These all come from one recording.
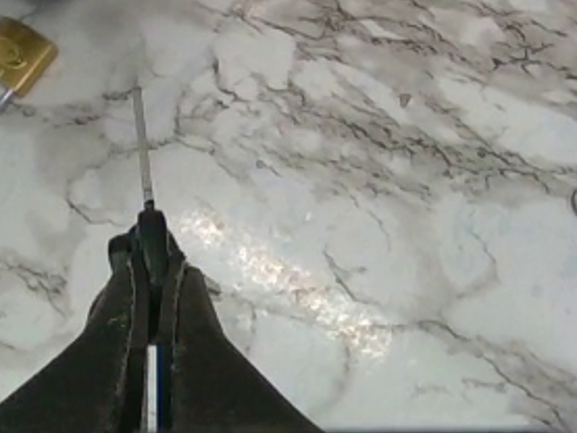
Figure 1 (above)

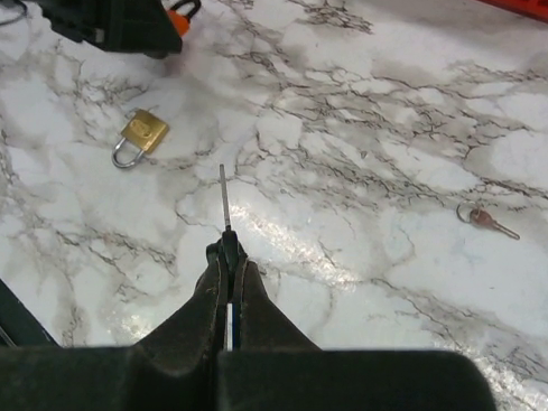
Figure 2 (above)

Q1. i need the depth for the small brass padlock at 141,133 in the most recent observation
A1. Approximately 39.6 cm.

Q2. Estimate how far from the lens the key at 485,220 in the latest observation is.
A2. Somewhere near 31.6 cm.

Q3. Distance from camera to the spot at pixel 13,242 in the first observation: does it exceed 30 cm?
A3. yes

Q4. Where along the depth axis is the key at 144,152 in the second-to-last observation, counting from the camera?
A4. 38.1 cm from the camera.

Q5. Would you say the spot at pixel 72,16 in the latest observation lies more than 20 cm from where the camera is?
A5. yes

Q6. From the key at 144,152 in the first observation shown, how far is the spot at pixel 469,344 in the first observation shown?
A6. 16.7 cm

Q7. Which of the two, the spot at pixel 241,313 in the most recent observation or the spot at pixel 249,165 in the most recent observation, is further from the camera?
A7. the spot at pixel 249,165 in the most recent observation

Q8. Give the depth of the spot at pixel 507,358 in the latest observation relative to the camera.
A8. The depth is 28.4 cm.

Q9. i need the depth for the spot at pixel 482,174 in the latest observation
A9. Somewhere near 32.8 cm.

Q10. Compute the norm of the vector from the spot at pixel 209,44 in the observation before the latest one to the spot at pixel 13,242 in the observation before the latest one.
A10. roughly 13.5 cm

